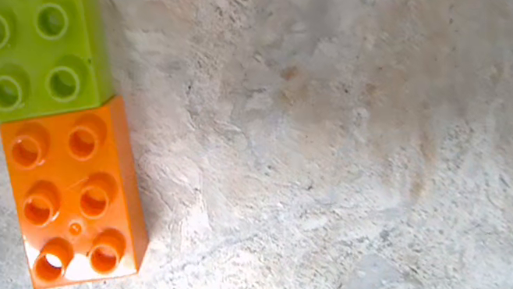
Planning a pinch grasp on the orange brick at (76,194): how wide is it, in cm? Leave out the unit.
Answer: 3.3
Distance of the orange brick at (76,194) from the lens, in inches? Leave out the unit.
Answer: 5.9
